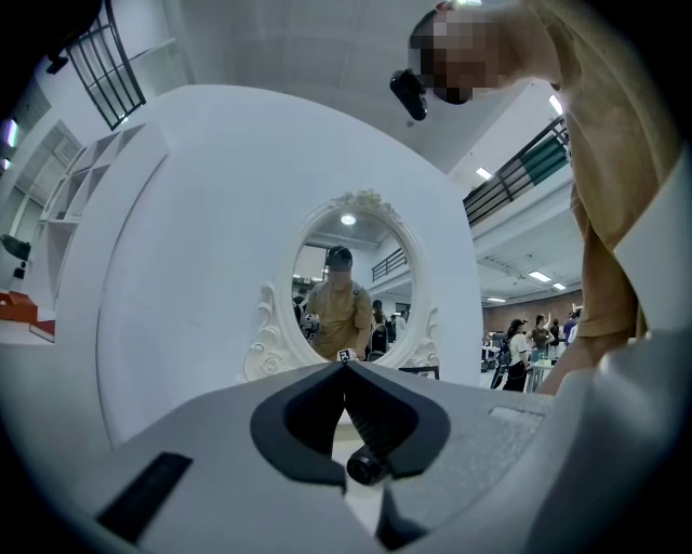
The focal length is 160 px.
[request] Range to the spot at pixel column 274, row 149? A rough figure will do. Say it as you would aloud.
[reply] six hundred five millimetres
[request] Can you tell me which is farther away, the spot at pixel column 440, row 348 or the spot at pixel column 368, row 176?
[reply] the spot at pixel column 368, row 176
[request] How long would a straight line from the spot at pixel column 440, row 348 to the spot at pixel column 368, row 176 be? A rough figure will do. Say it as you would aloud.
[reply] eight hundred thirty-one millimetres
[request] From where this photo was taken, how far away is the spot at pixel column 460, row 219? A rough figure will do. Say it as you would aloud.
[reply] eight hundred fifty-four millimetres
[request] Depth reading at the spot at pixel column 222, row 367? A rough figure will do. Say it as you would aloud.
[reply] three hundred eighty-seven millimetres
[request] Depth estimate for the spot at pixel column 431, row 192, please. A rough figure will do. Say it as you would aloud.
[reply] eight hundred twenty-four millimetres
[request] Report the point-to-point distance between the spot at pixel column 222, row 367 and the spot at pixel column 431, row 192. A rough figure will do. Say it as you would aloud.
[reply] one thousand two hundred forty-eight millimetres
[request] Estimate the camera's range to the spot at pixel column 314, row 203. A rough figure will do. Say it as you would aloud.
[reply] five hundred eighty-seven millimetres
